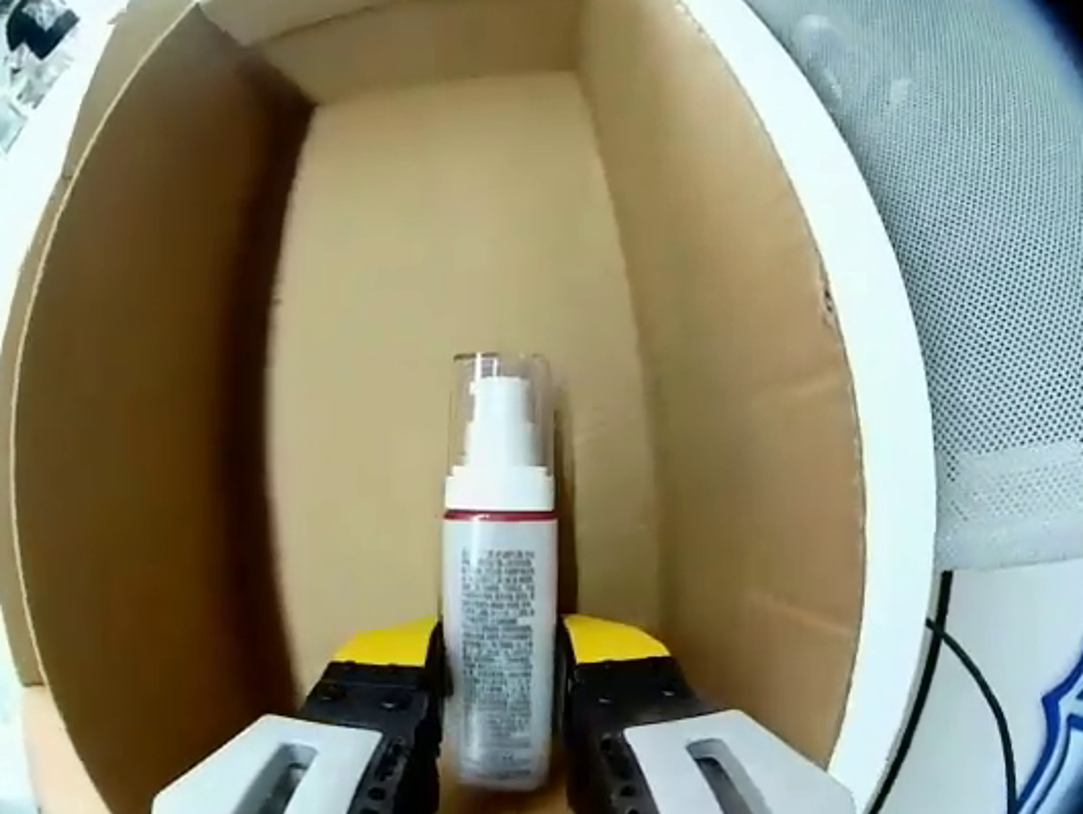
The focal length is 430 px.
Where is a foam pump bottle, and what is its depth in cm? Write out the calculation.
Pixel: (501, 526)
Edges: (444, 570), (557, 574)
Span in the image = sqrt((557 - 444)**2 + (574 - 570)**2) = 113 px
Real span ~ 2.8 cm
Depth = focal length * real span / span in the image = 430 * 2.8 / 113 = 10.7 cm
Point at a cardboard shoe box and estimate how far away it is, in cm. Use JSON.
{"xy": [352, 168], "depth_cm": 14.4}
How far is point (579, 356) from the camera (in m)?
0.133
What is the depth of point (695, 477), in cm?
9.7
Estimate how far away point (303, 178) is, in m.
0.145
